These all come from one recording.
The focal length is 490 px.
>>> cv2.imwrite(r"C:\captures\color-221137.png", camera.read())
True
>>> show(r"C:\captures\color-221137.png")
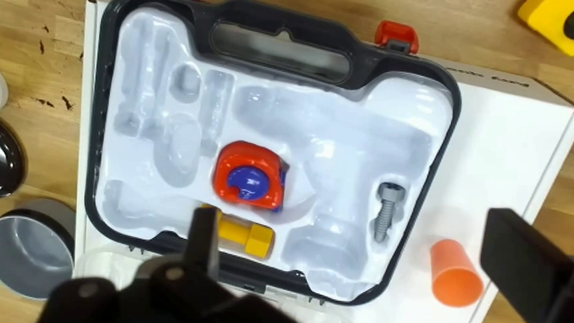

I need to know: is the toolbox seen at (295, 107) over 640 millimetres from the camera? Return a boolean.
False
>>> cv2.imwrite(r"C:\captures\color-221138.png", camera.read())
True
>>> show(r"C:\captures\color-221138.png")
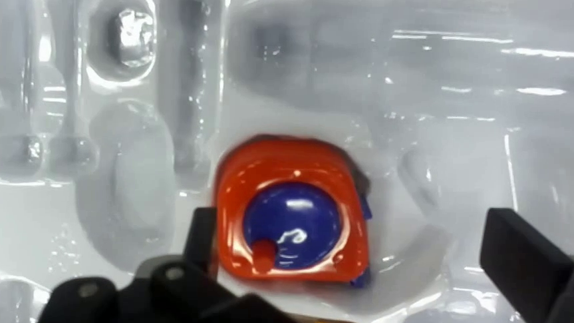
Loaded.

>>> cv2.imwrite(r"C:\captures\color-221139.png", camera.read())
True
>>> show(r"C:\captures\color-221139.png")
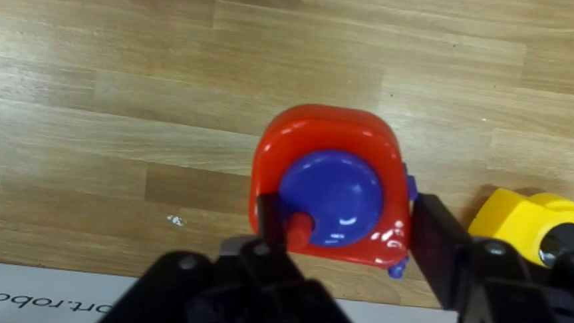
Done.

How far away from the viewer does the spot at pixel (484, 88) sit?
About 317 millimetres
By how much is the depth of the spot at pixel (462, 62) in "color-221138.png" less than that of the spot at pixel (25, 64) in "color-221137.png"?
377 millimetres
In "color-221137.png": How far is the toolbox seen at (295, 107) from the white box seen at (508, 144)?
About 182 millimetres
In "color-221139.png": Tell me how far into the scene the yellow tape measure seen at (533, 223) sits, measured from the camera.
About 295 millimetres
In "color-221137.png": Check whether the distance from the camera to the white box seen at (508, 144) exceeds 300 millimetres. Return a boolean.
True
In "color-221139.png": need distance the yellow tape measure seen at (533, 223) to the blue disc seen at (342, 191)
About 189 millimetres
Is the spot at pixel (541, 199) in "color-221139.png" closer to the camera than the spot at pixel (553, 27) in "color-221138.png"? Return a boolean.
False
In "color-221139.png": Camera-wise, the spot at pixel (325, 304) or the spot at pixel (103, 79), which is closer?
The spot at pixel (325, 304)
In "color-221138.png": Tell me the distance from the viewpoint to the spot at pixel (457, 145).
About 197 millimetres
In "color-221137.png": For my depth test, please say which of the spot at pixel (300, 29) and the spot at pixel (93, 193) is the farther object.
The spot at pixel (93, 193)
